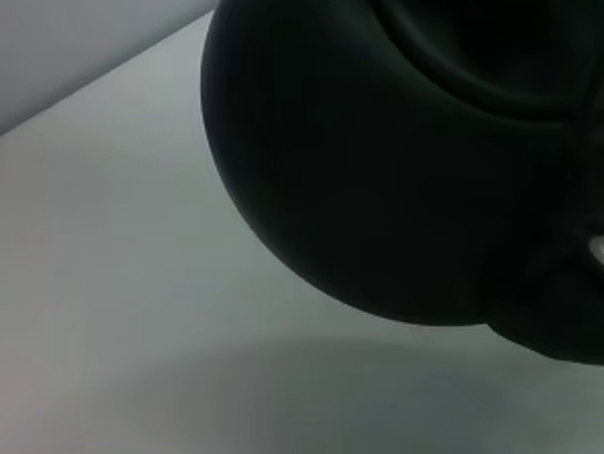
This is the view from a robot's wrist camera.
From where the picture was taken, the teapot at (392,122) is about 11.5in away.
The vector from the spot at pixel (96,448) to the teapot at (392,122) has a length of 6.1in.
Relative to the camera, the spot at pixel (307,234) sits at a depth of 12.1in.
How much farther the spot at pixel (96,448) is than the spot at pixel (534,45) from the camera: 3.6in.
